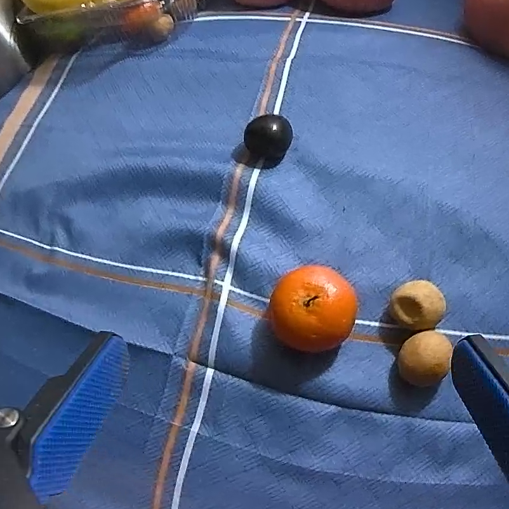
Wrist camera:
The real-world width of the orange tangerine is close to 4 centimetres.
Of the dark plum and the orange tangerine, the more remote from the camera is the dark plum.
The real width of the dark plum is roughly 3 centimetres.
